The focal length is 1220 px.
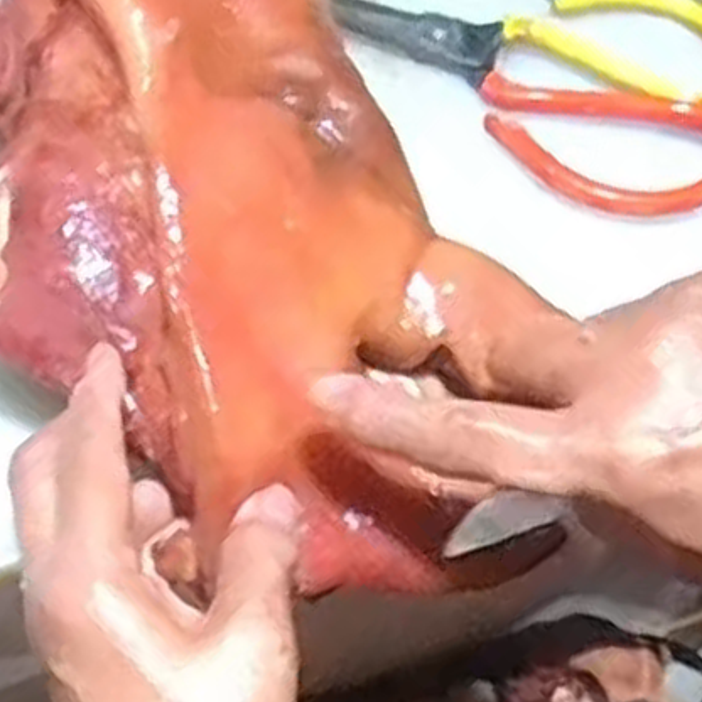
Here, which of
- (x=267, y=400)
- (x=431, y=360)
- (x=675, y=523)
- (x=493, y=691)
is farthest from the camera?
(x=493, y=691)

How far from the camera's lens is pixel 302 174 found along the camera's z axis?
0.40 meters

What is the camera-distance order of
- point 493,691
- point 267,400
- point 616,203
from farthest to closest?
point 493,691
point 616,203
point 267,400

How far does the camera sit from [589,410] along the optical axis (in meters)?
0.31

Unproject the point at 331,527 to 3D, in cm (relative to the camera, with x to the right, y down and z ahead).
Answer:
(-0.6, 5.4, 37.3)

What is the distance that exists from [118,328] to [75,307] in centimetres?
1.6

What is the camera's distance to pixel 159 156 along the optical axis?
1.249 ft

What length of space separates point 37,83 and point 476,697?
1.671 ft

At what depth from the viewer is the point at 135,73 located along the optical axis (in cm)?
38.7

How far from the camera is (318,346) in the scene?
1.251 ft

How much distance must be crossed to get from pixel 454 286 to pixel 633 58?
197mm

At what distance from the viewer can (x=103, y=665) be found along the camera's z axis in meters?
0.31

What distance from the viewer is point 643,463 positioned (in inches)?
11.90

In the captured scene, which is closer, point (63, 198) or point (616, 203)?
point (63, 198)

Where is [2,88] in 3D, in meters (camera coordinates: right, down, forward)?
(-0.118, -0.089, 0.412)

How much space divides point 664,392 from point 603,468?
2.4cm

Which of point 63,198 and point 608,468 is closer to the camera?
point 608,468

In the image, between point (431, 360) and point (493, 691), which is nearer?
point (431, 360)

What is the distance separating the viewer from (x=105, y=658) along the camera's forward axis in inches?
12.08

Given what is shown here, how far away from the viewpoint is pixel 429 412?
32.3cm

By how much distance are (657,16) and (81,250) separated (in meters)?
0.29

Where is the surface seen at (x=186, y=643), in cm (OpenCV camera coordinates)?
(-4.3, 7.6, 31.4)

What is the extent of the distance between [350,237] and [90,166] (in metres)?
0.09
